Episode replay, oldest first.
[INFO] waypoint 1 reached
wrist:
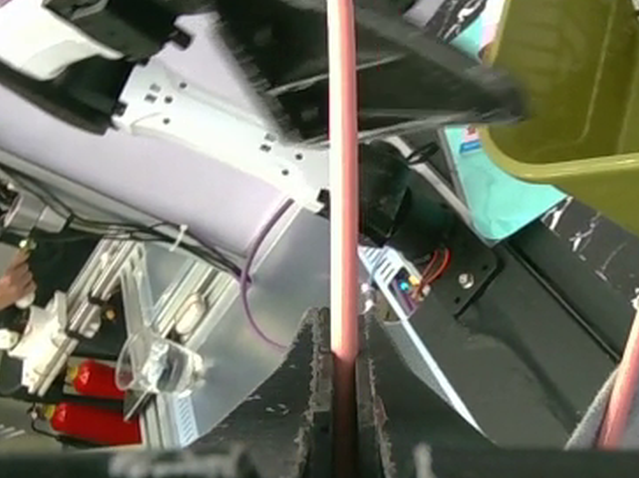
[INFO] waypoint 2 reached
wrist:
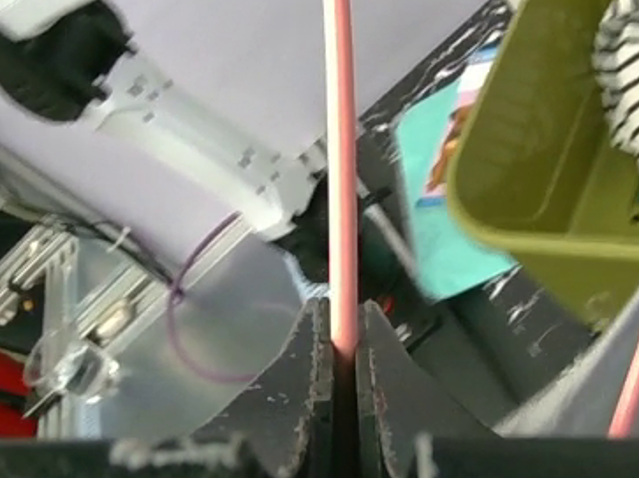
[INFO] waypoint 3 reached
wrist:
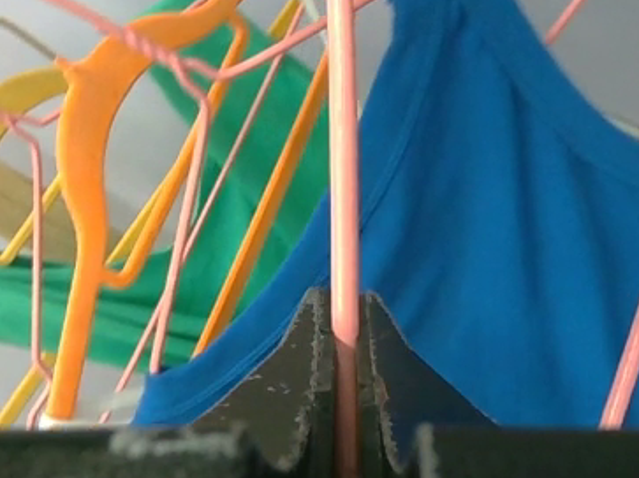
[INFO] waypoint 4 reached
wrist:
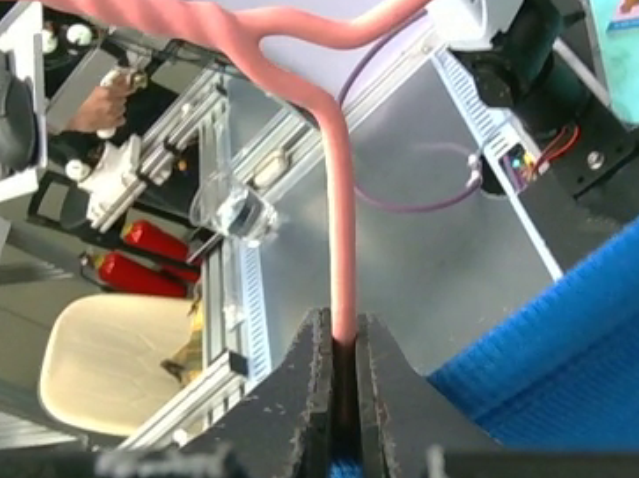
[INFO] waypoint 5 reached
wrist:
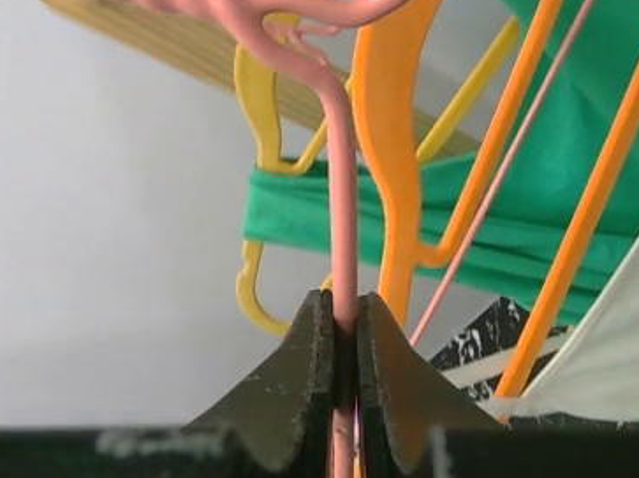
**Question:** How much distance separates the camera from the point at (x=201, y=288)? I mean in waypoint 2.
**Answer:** 95 centimeters.

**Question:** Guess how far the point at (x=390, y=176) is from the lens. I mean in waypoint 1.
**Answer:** 62 centimeters.

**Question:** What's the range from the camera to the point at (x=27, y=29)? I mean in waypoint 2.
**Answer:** 47 centimeters.

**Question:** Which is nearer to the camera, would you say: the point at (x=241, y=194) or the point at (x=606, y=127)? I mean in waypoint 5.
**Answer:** The point at (x=606, y=127).

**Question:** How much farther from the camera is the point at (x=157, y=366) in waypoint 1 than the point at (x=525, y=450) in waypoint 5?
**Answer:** 88 centimeters.

